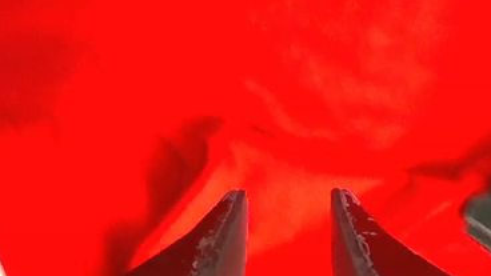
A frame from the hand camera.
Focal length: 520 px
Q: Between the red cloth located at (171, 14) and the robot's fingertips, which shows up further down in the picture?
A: the robot's fingertips
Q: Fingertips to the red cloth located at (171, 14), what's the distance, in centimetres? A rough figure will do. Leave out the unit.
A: 8
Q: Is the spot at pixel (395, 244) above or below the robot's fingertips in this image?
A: below
